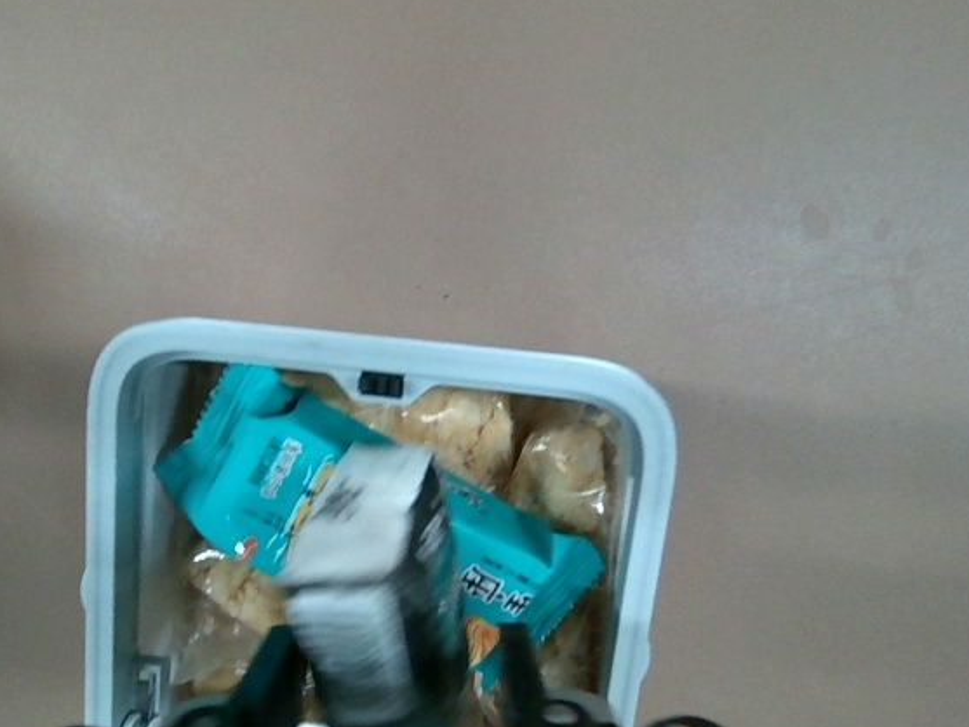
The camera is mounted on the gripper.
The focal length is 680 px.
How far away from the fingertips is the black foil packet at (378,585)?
Approx. 4.8 cm
